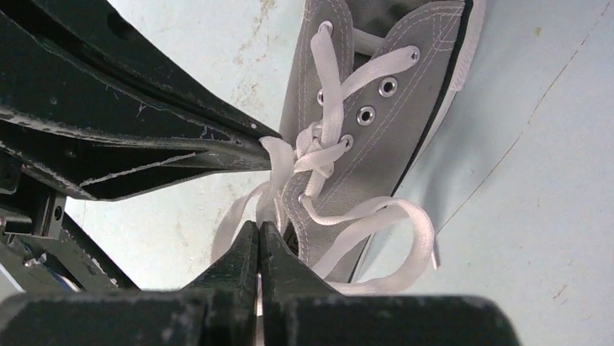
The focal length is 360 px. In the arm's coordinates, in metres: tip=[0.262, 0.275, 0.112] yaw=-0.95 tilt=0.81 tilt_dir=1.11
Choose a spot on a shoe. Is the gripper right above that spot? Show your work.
Shoe: at (389, 34)
Spot straight below the gripper: (293, 206)
Offset right in the image ≈ 0.040 m
Offset up in the image ≈ 0.081 m
Image right, in the arm's axes = (cos(yaw), sin(yaw)) = (cos(-0.95), sin(-0.95)) = (0.582, -0.813)
Image up, in the arm's axes = (-sin(yaw), cos(yaw)) = (0.813, 0.582)
Move = offset right · image right + offset up · image up = 0.040 · (0.582, -0.813) + 0.081 · (0.813, 0.582) = (0.089, 0.015) m
Target = tip + move = (0.262, 0.275) + (0.089, 0.015) = (0.351, 0.290) m
Length of the move = √(0.089² + 0.015²) = 0.090 m
Lined up (within 0.02 m)? 0.090 ≥ 0.02, so no
